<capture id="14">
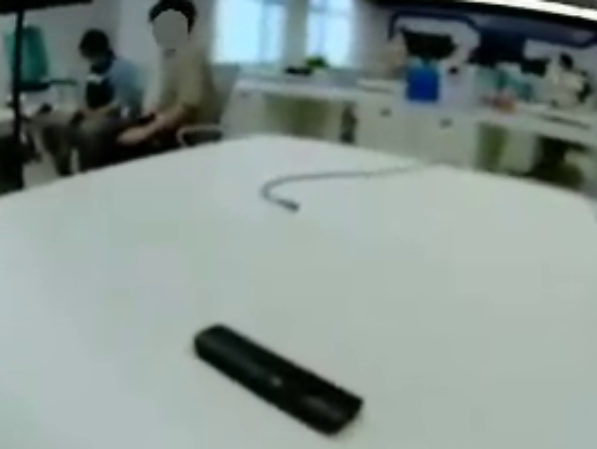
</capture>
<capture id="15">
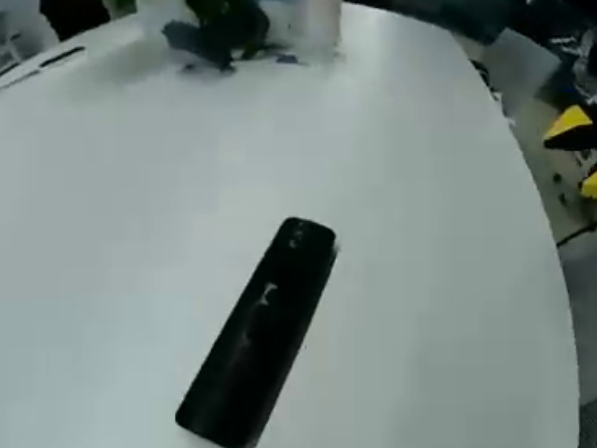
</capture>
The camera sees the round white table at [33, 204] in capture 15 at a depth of 245 millimeters.
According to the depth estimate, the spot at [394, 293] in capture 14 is 491 millimeters from the camera.
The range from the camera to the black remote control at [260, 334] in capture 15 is 166 millimeters.
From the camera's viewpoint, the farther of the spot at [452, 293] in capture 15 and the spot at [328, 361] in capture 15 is the spot at [452, 293] in capture 15.
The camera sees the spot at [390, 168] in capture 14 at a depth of 1049 millimeters.
